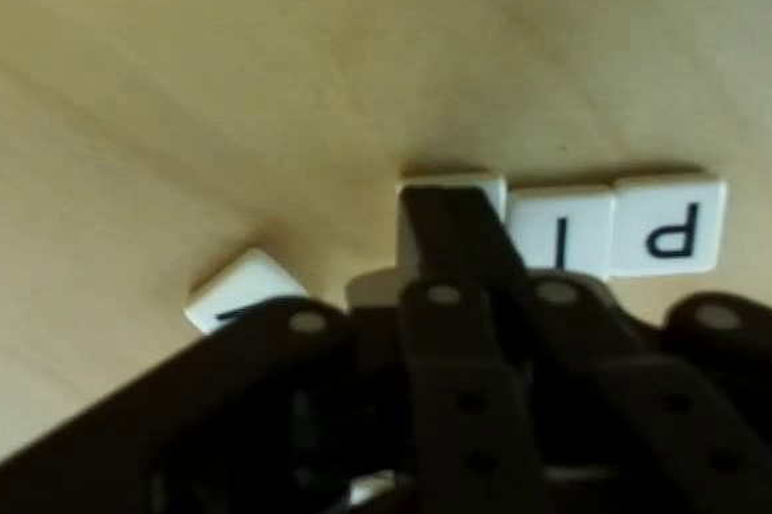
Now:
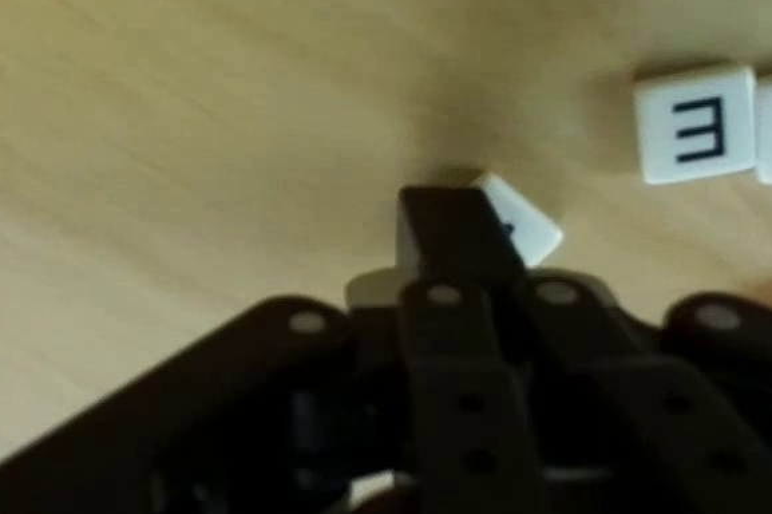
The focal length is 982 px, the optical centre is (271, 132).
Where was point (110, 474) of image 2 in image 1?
on the gripper
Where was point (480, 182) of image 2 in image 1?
[250, 258]
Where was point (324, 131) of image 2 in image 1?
[99, 192]
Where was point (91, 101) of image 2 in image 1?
out of view
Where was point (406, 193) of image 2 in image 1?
on the gripper
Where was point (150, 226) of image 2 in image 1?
out of view
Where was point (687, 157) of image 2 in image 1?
hidden
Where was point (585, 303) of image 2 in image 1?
on the gripper
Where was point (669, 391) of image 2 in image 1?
on the gripper
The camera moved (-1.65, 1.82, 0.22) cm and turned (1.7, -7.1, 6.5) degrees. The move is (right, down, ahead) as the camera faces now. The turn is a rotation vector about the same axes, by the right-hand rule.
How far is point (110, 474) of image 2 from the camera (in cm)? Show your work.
Match in image 1: it moves with the camera, so can't triangulate
Depth by eye ~ 9.4 cm
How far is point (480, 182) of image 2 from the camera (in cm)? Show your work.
Match in image 1: (250, 258)
Lens distortion: small
Without the rotation = (250, 258) rotated by (-1.7, 7.1, -6.5) degrees = (388, 283)
Disparity in y = 283 - 182 = 101 px
Pixels from centre = 283 - 132 = 151 px
Depth = (focal length * move down - pixels from centre * move ahead) / disparity = (982 * 1.82 - 151 * 0.22) / 101 = (1787.24 - 33.22) / 101 = 1754.02 / 101 = 17.4 cm
